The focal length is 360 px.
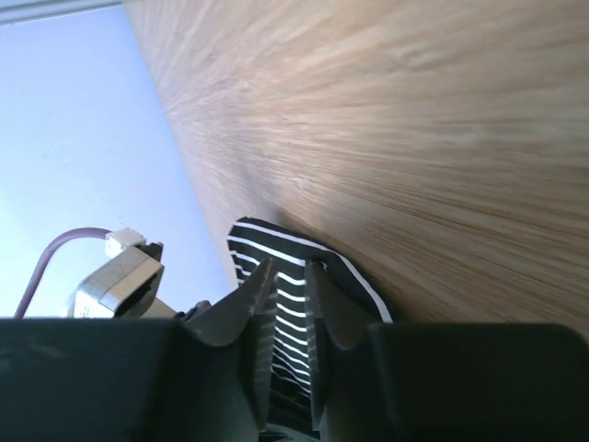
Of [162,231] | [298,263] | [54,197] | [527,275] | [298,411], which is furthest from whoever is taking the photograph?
[162,231]

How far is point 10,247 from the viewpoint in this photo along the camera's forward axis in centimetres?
74.3

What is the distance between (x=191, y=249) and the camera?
895mm

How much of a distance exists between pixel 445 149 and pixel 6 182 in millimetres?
887

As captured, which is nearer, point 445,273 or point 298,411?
point 445,273

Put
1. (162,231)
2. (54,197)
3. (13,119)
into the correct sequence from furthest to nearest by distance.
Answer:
(162,231), (54,197), (13,119)

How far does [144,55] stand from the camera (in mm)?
675

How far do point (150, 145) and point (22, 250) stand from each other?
34.7 cm

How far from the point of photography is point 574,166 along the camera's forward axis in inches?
2.07

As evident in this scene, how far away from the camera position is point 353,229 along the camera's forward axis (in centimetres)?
12.8

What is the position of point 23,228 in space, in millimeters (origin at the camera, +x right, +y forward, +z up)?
(-569, 744, -17)

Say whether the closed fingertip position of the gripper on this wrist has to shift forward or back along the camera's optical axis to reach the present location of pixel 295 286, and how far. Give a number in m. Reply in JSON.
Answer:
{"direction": "forward", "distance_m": 0.019}

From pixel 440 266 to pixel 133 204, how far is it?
83.4 centimetres

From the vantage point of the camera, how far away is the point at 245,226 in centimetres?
21.3

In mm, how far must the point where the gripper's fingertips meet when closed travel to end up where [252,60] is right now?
91

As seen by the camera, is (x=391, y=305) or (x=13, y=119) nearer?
(x=391, y=305)

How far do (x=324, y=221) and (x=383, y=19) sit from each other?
8.6cm

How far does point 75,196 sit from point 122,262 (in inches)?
27.26

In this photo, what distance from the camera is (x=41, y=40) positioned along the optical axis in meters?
0.684

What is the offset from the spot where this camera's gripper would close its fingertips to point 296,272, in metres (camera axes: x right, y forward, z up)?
(0.003, 0.016, -0.005)

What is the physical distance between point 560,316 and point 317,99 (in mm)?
88

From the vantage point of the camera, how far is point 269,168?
0.643ft

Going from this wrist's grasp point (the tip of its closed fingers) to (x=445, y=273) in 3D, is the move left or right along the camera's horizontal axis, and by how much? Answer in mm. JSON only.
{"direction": "right", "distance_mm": 40}

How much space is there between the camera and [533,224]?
0.062 metres

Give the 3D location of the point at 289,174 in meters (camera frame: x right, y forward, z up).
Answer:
(-0.003, 0.170, 0.022)

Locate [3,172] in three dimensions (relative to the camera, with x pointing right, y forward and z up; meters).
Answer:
(-0.582, 0.708, 0.095)

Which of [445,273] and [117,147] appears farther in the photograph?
[117,147]
